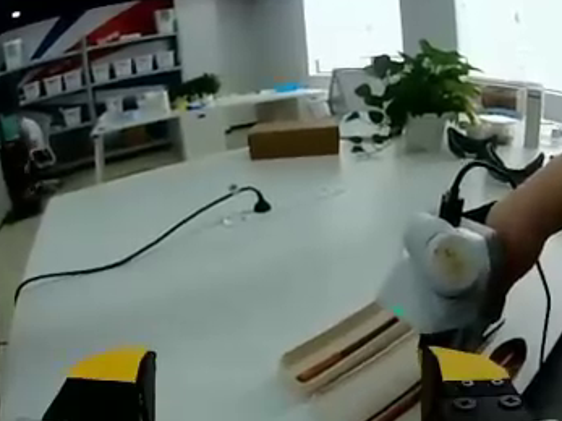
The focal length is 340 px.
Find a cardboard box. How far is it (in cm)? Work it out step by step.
Position in the image: (315, 136)
Edges: (248, 142), (338, 136)
Apparent size = √((338 - 248)² + (142 - 136)²) = 90 px
Real size ≈ 29.8 cm
Distance = focal length · real size / apparent size = 340 · 29.8 / 90 = 112.6 cm
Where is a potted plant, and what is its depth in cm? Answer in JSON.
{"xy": [426, 91], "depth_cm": 101.2}
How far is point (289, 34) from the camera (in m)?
4.872
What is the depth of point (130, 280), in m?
0.514
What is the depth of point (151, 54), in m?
5.002
